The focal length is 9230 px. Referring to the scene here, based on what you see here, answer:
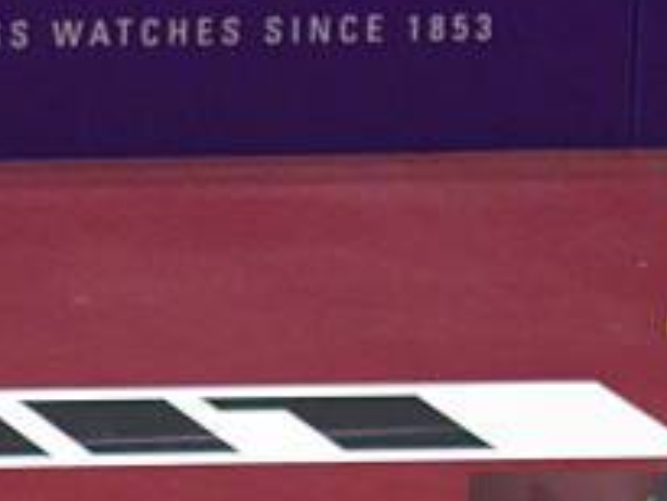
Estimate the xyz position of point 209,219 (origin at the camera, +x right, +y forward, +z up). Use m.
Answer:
(-0.37, 27.68, 0.09)

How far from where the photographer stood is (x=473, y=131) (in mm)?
29388

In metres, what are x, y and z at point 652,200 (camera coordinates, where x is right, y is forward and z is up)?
(0.98, 28.42, 0.16)

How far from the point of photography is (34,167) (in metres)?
28.8

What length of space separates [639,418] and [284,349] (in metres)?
1.63

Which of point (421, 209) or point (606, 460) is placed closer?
point (606, 460)

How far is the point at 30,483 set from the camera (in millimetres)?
22388

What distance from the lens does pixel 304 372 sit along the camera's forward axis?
24.6m

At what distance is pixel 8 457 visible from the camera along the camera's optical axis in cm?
2283

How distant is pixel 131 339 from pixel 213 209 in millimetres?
2893

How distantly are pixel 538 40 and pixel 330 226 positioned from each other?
77.7 inches

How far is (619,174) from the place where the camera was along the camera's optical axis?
1145 inches

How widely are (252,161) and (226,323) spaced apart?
374cm

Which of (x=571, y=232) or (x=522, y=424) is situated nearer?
(x=522, y=424)

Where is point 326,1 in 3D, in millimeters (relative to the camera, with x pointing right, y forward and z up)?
(-20, 28876, 778)

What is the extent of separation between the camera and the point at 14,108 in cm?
2871

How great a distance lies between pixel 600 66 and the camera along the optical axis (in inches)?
1163

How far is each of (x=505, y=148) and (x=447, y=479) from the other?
22.7 ft

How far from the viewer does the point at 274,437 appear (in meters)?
23.3

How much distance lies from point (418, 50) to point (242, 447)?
6.13 metres

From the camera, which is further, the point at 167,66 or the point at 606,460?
the point at 167,66
